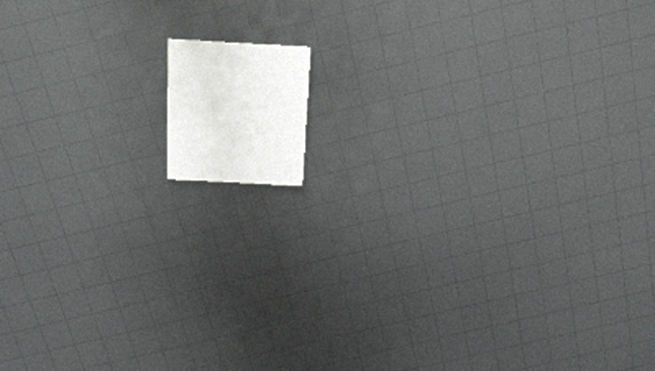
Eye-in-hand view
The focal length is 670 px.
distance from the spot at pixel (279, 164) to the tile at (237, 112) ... 3.8 centimetres.
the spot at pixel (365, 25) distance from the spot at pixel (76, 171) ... 18.2 centimetres.
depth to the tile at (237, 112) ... 37.8 centimetres.
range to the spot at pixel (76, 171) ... 38.3 centimetres.
